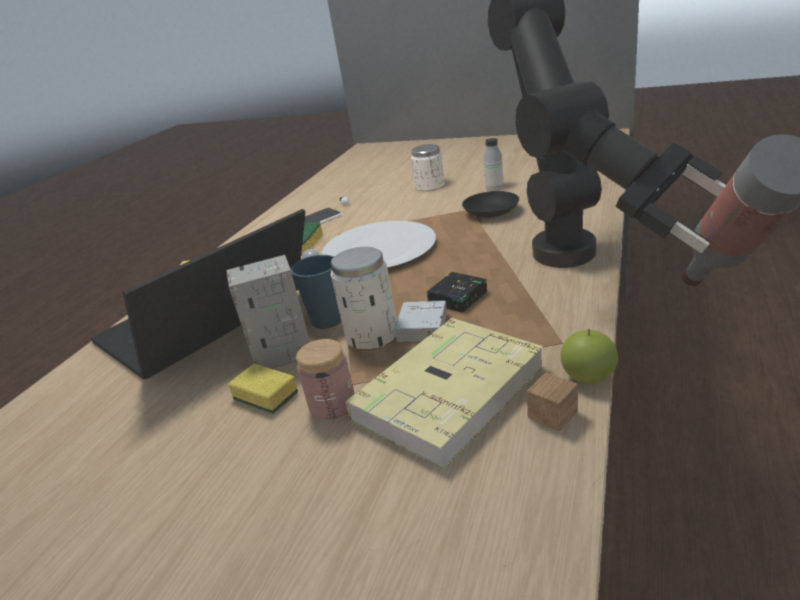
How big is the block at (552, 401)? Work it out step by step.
True size ≈ 7.0 cm
Edges: (527, 392), (577, 410)
Size in the image = √((577 − 527)² + (410 − 392)²) = 53 px
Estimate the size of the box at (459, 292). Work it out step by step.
True size ≈ 8.3 cm
Edges: (433, 287), (479, 296)
Size in the image = √((479 − 433)² + (296 − 287)²) = 47 px
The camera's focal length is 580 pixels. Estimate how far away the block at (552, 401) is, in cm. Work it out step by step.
Depth = focal length × true size ÷ size in the image = 580 × 7.0 ÷ 53 = 76.6 cm
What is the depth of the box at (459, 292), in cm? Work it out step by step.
Depth = focal length × true size ÷ size in the image = 580 × 8.3 ÷ 47 = 102.4 cm
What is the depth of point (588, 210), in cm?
130.5
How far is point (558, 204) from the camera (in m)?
1.024
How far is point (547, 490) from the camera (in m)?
0.650
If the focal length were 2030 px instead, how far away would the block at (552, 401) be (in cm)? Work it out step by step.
Depth = focal length × true size ÷ size in the image = 2030 × 7.0 ÷ 53 = 268.1 cm
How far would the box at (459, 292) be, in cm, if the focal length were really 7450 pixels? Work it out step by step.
Depth = focal length × true size ÷ size in the image = 7450 × 8.3 ÷ 47 = 1315.6 cm
